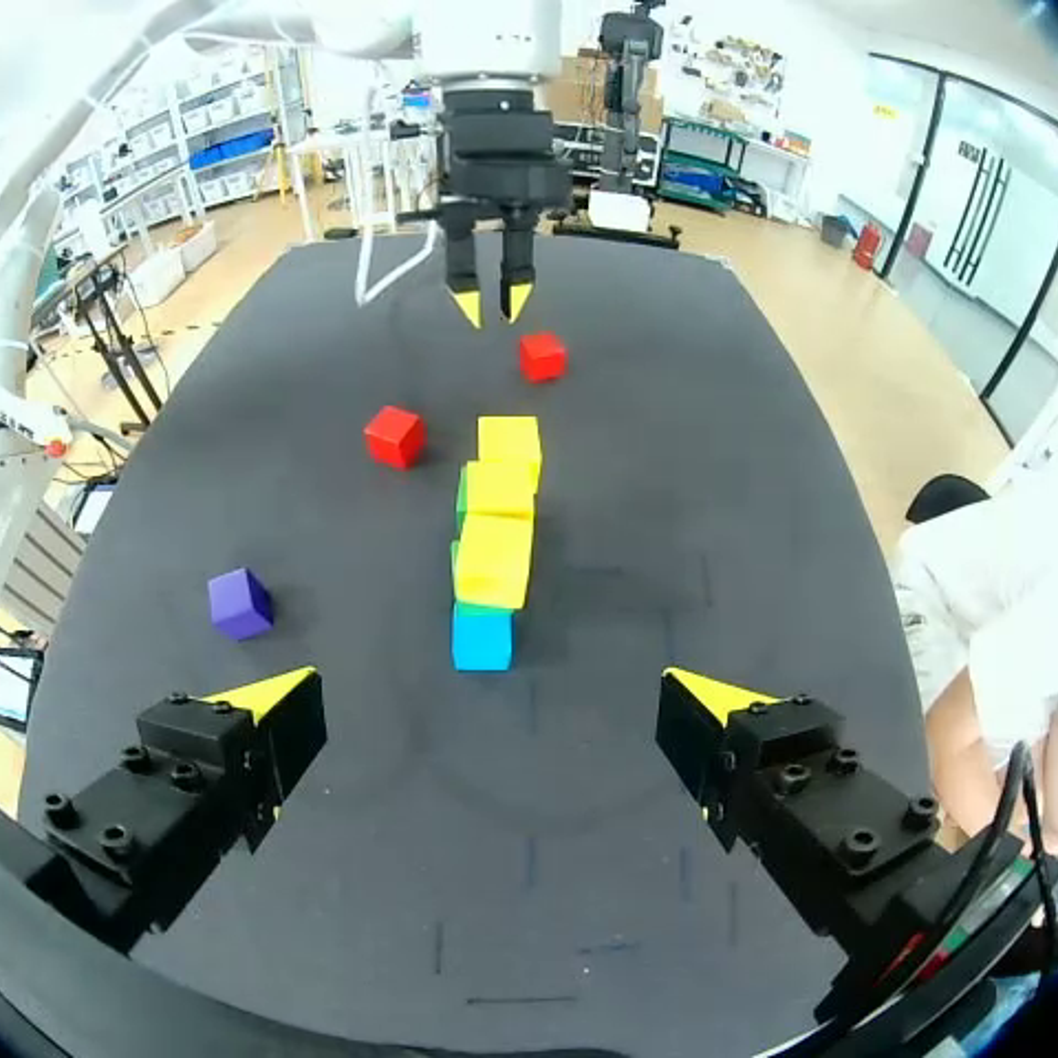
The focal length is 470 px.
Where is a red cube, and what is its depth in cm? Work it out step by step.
Location: (397, 430)
Endpoints: (367, 428), (422, 446)
Apparent size = sqrt((422 - 367)^2 + (446 - 428)^2) = 58 px
True size ≈ 4.2 cm
Distance from the camera = focal length * true size / apparent size = 470 * 4.2 / 58 = 34.0 cm
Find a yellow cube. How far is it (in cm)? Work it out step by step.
Location: (497, 545)
Endpoints: (487, 604), (499, 516)
Apparent size = sqrt((499 - 487)^2 + (604 - 516)^2) = 89 px
True size ≈ 3.8 cm
Distance from the camera = focal length * true size / apparent size = 470 * 3.8 / 89 = 20.1 cm
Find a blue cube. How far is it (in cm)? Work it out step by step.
Location: (481, 633)
Endpoints: (452, 637), (512, 637)
Apparent size = 512 - 452 = 60 px
True size ≈ 3.1 cm
Distance from the camera = focal length * true size / apparent size = 470 * 3.1 / 60 = 24.3 cm
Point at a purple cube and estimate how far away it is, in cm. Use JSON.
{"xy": [241, 611], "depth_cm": 23.2}
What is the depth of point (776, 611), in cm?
27.4
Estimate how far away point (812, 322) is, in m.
2.036
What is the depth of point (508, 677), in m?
0.250
